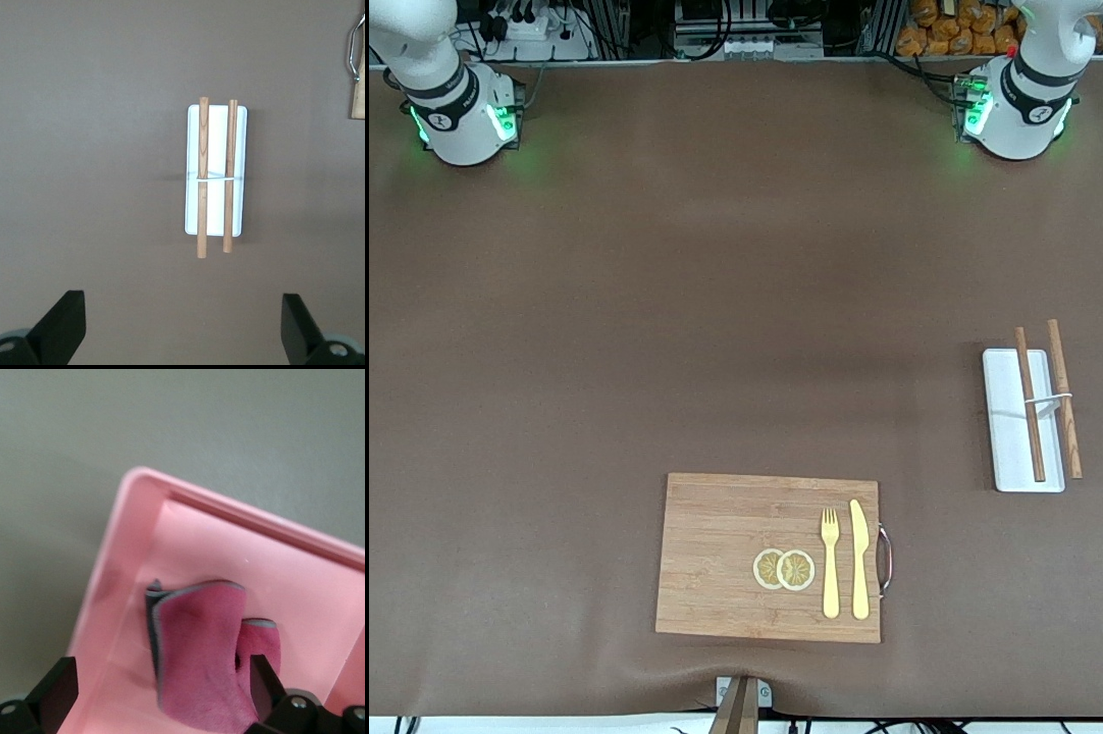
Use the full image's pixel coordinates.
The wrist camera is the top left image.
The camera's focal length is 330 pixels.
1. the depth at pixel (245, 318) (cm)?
I'd say 64.8 cm.
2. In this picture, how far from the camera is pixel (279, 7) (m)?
Somewhere near 0.569 m.
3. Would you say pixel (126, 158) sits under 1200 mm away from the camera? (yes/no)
Yes.
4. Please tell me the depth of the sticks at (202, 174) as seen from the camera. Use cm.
About 49.6 cm.
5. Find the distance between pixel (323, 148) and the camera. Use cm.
Roughly 59.1 cm.
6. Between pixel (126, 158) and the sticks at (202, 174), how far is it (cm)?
Approximately 19.5 cm.
